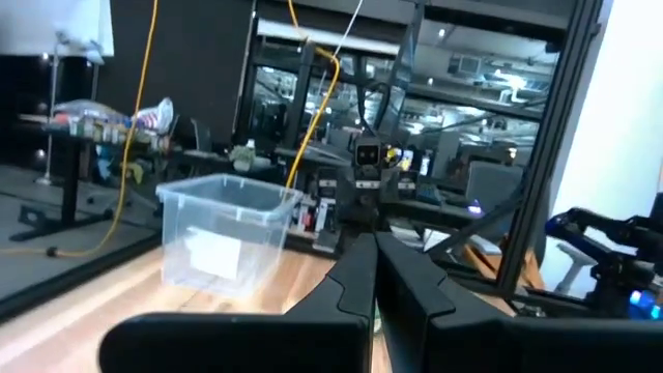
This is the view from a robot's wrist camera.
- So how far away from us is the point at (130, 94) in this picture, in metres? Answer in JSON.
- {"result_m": 3.580}
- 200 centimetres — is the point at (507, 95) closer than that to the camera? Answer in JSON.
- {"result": false}
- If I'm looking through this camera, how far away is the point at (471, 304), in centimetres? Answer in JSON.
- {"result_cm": 6.1}
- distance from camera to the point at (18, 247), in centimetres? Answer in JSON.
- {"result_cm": 223.2}
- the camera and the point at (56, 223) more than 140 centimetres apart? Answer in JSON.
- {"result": true}
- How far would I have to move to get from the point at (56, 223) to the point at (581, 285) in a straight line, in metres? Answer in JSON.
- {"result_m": 3.609}
